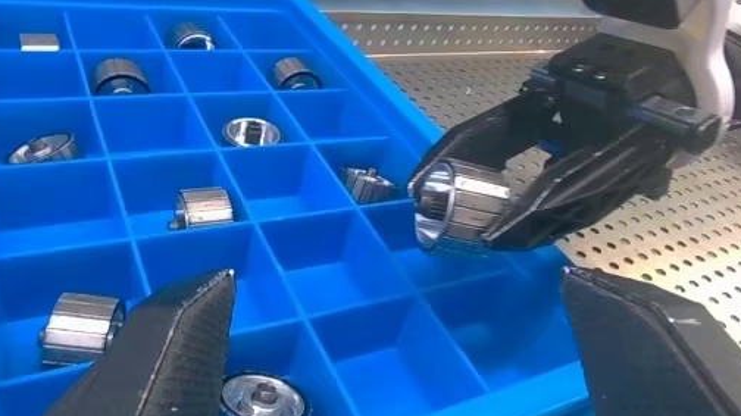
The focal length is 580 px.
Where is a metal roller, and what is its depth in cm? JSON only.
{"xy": [462, 197], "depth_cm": 19.9}
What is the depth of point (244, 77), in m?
0.36
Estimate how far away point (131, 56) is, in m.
0.34
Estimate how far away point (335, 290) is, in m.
0.27
